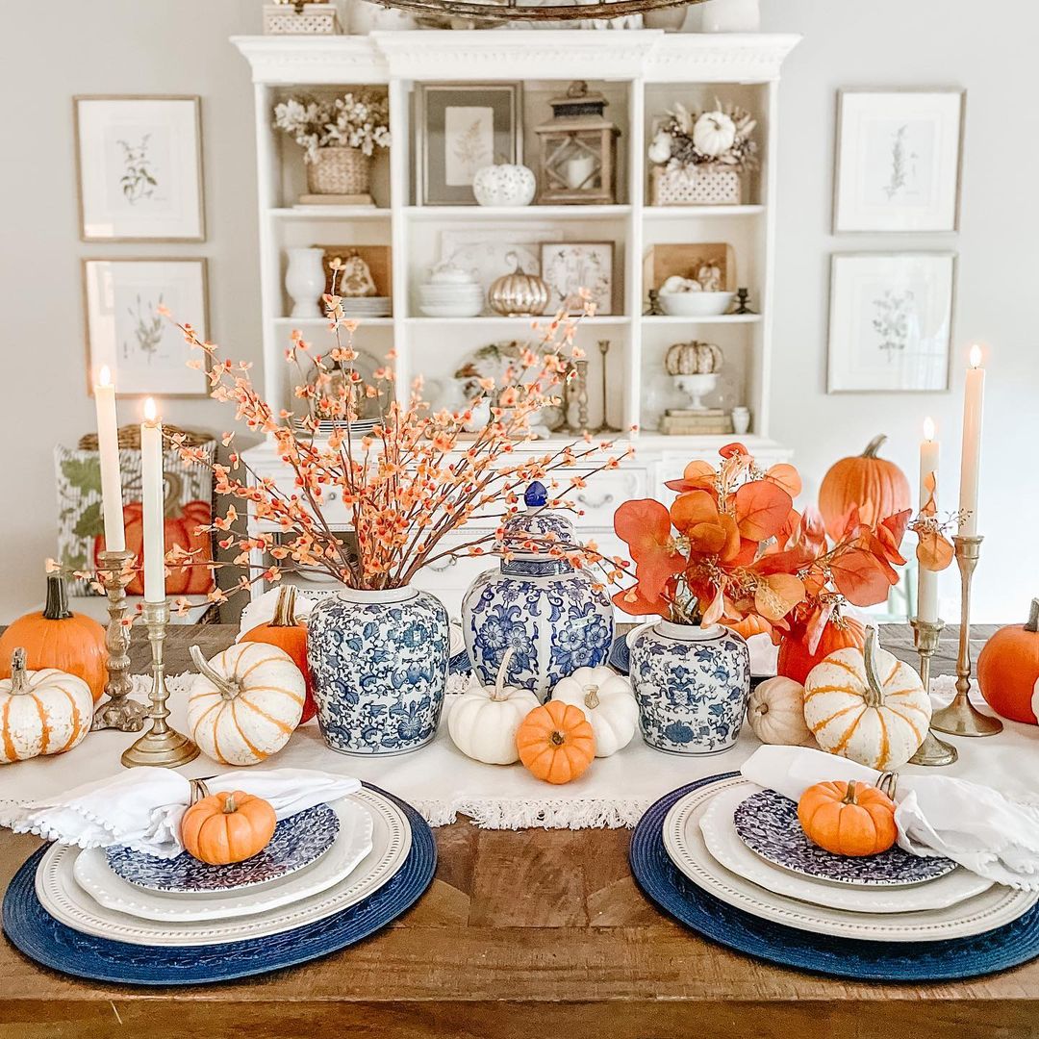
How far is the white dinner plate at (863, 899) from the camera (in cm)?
95.9
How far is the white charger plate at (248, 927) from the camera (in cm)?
95.1
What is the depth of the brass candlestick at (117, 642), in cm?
143.8
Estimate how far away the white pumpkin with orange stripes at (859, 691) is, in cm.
125.9
